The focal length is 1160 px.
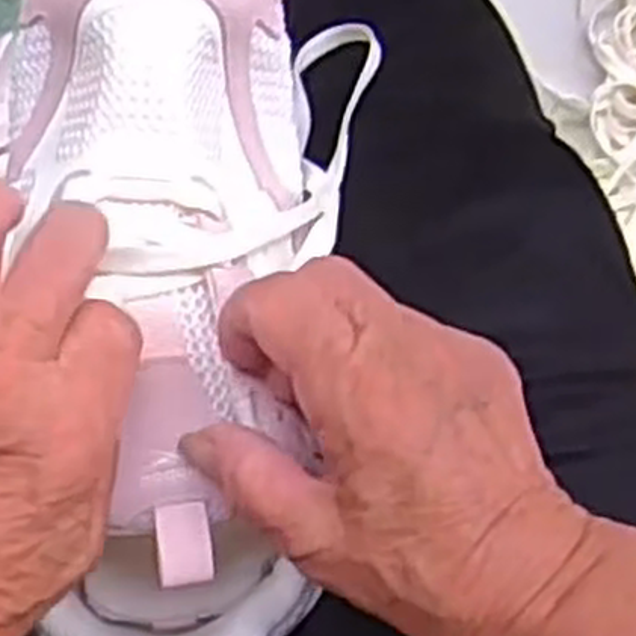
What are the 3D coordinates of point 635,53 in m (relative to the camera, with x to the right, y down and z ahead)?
(0.185, -0.154, 0.682)

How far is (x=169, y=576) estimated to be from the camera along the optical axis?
339mm

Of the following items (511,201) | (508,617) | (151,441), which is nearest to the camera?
(508,617)

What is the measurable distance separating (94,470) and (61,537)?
0.060 ft

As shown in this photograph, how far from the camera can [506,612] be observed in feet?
0.930

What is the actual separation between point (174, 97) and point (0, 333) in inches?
4.06

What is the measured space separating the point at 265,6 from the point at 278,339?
0.127 metres

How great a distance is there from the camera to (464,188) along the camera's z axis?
1.285 ft

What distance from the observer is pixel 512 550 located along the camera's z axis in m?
0.287

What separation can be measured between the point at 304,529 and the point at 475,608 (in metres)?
0.048

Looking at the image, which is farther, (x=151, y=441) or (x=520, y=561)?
(x=151, y=441)

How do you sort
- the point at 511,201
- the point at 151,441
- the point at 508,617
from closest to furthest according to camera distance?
the point at 508,617
the point at 151,441
the point at 511,201

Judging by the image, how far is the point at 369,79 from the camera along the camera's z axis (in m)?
0.448

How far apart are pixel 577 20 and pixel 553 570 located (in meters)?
0.475

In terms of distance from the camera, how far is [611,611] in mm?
277

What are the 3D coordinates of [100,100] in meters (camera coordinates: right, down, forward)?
(-0.065, -0.065, 0.350)

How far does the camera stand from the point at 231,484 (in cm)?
31.7

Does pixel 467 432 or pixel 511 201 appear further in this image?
pixel 511 201

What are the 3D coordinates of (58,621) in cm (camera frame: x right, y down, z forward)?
(-8.0, 9.4, 35.7)

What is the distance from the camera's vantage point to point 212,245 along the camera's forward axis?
1.146ft

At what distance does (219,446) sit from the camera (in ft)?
1.064

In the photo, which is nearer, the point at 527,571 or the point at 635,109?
the point at 527,571
